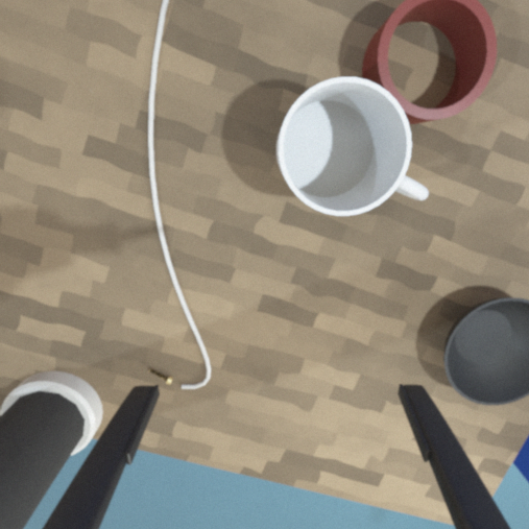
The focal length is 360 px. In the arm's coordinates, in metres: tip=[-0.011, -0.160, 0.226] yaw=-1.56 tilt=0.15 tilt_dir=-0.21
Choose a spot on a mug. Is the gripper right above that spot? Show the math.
Mug: pixel (346, 147)
Spot straight below the gripper: (273, 232)
Error right in the picture: about 0.066 m
Error up in the picture: about 0.079 m
Picture right, in the arm's axes = (cos(yaw), sin(yaw)) = (cos(-1.56), sin(-1.56)) = (0.011, -1.000)
Picture up, in the arm's axes = (-sin(yaw), cos(yaw)) = (1.000, 0.011)
Move = error right * picture right + error up * picture up = 0.066 * (0.011, -1.000) + 0.079 * (1.000, 0.011) = (0.080, -0.065) m
Goal = tip + move = (-0.011, -0.160) + (0.080, -0.065) = (0.069, -0.225) m
Length of the move = sqrt(0.080^2 + (-0.065)^2) = 0.103 m
Lined up (within 0.02 m)? 0.103 >= 0.02, so no
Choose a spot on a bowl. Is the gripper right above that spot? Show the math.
Bowl: pixel (501, 351)
Spot straight below the gripper: (273, 232)
Error right in the picture: about 0.244 m
Error up in the picture: about -0.129 m
Picture right, in the arm's axes = (cos(yaw), sin(yaw)) = (cos(-1.56), sin(-1.56)) = (0.011, -1.000)
Picture up, in the arm's axes = (-sin(yaw), cos(yaw)) = (1.000, 0.011)
Move = error right * picture right + error up * picture up = 0.244 * (0.011, -1.000) + (-0.129) * (1.000, 0.011) = (-0.126, -0.245) m
Goal = tip + move = (-0.011, -0.160) + (-0.126, -0.245) = (-0.137, -0.405) m
Length of the move = sqrt((-0.126)^2 + (-0.245)^2) = 0.276 m
Lined up (within 0.02 m)? 0.276 >= 0.02, so no
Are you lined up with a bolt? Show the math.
Bolt: pixel (162, 376)
Spot straight below the gripper: (273, 232)
Error right in the picture: about -0.113 m
Error up in the picture: about -0.149 m
Picture right, in the arm's axes = (cos(yaw), sin(yaw)) = (cos(-1.56), sin(-1.56)) = (0.011, -1.000)
Picture up, in the arm's axes = (-sin(yaw), cos(yaw)) = (1.000, 0.011)
Move = error right * picture right + error up * picture up = -0.113 * (0.011, -1.000) + (-0.149) * (1.000, 0.011) = (-0.150, 0.111) m
Goal = tip + move = (-0.011, -0.160) + (-0.150, 0.111) = (-0.161, -0.049) m
Length of the move = sqrt((-0.150)^2 + 0.111^2) = 0.187 m
Lined up (within 0.02 m)? 0.187 >= 0.02, so no
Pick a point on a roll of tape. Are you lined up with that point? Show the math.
Roll of tape: pixel (463, 40)
Spot straight below the gripper: (273, 232)
Error right in the picture: about 0.155 m
Error up in the picture: about 0.165 m
Picture right, in the arm's axes = (cos(yaw), sin(yaw)) = (cos(-1.56), sin(-1.56)) = (0.011, -1.000)
Picture up, in the arm's axes = (-sin(yaw), cos(yaw)) = (1.000, 0.011)
Move = error right * picture right + error up * picture up = 0.155 * (0.011, -1.000) + 0.165 * (1.000, 0.011) = (0.167, -0.153) m
Goal = tip + move = (-0.011, -0.160) + (0.167, -0.153) = (0.156, -0.313) m
Length of the move = sqrt(0.167^2 + (-0.153)^2) = 0.226 m
Lined up (within 0.02 m)? 0.226 >= 0.02, so no
